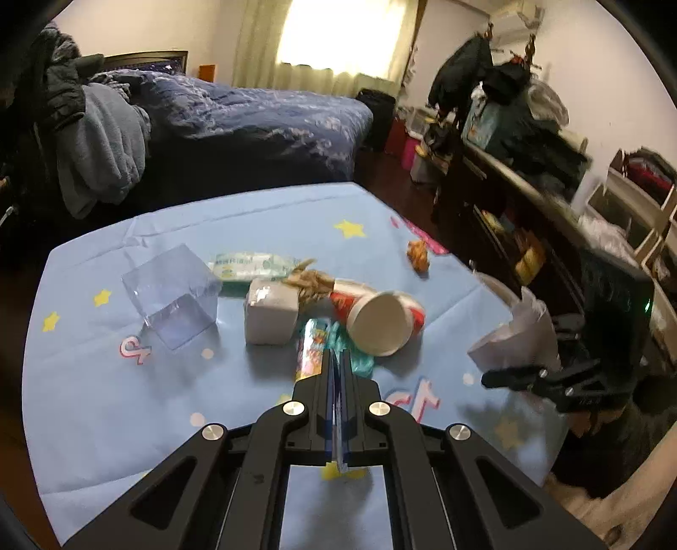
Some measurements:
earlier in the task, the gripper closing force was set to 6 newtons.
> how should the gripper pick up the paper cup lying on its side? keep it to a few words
gently, so it doesn't get crushed
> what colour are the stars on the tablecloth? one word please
yellow
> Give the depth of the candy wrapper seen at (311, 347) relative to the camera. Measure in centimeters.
approximately 19.9 cm
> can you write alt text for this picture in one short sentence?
a black gripper reaches over a table cluttered with small items in a bedroom.
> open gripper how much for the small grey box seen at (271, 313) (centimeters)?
approximately 3.8 cm
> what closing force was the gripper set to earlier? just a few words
6 newtons
